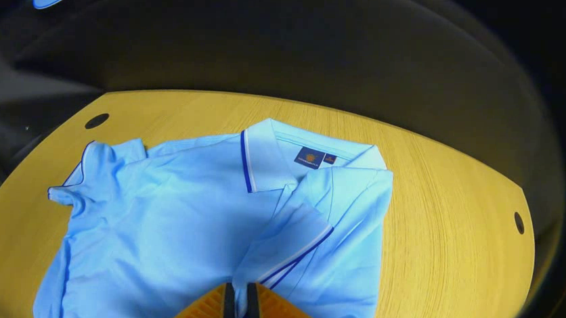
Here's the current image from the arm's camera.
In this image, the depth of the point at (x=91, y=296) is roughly 8.6 cm.
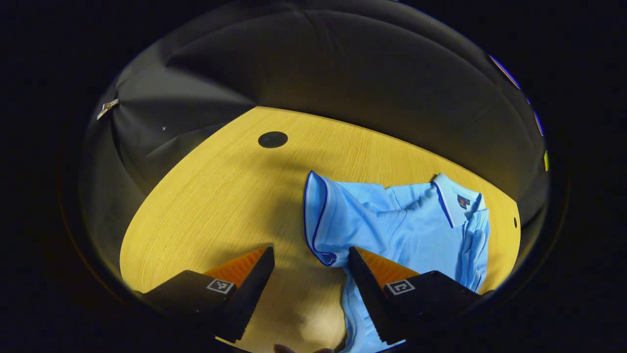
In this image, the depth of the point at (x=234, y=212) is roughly 16.2 cm.
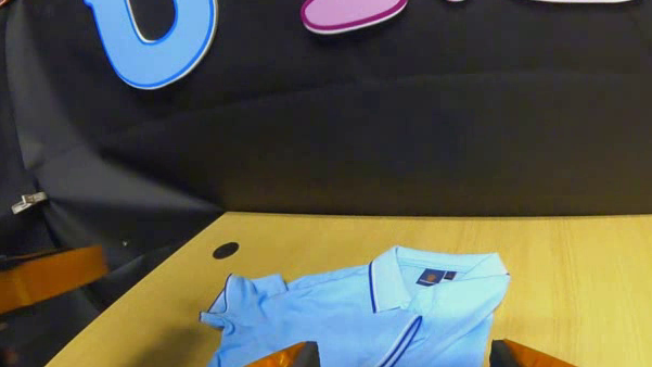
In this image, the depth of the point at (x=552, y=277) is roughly 30.8 cm.
